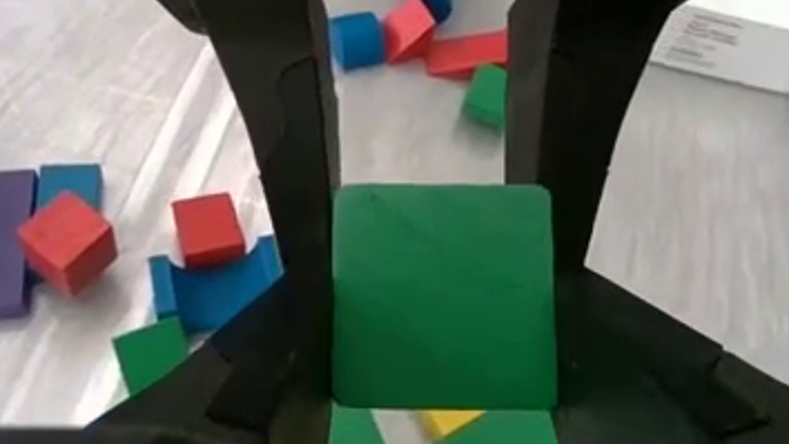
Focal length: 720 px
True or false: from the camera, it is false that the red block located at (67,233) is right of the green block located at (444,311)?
true
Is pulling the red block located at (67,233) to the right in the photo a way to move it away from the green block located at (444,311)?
no
